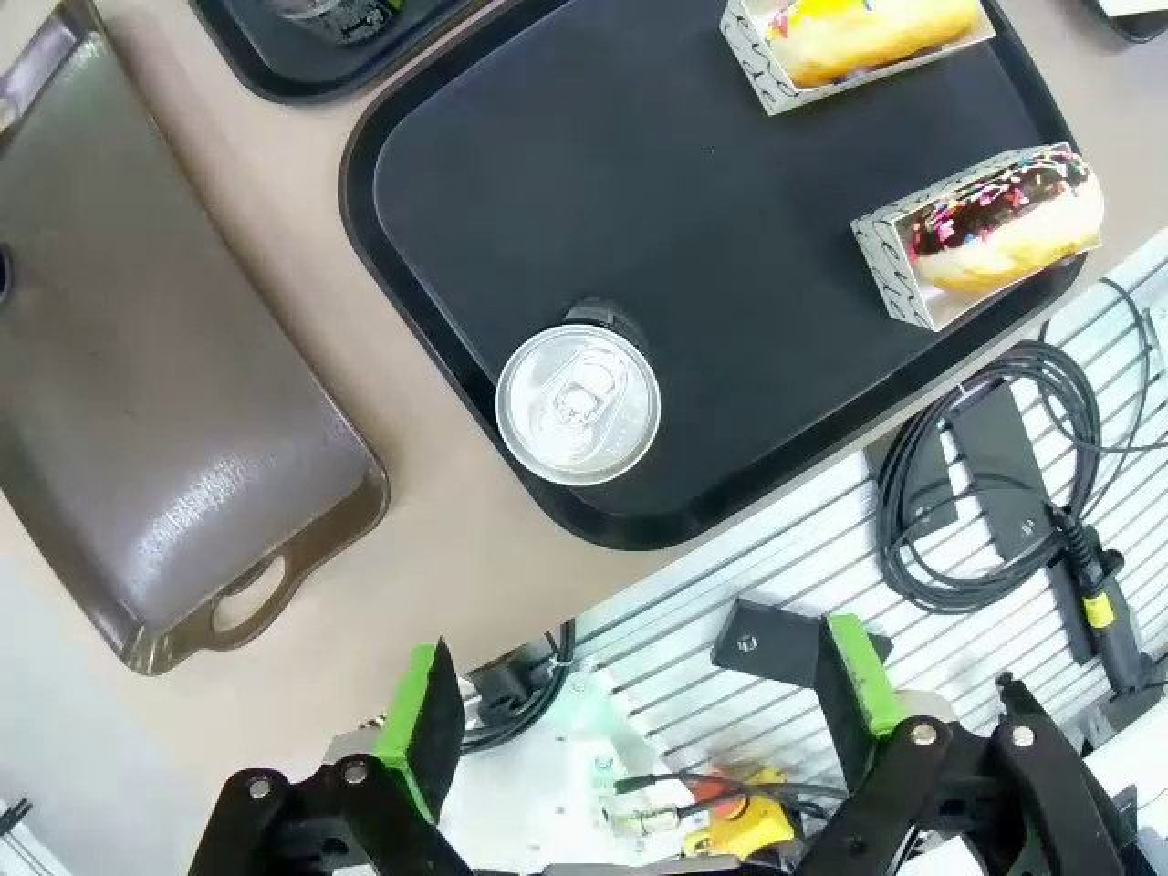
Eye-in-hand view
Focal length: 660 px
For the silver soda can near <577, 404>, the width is 5 cm.
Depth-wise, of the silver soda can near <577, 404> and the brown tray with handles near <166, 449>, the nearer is the silver soda can.
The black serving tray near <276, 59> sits 28 cm from the camera.
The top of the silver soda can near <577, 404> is 12 cm above the tabletop.
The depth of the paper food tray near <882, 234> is 25 cm.
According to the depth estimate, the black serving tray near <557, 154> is 29 cm from the camera.
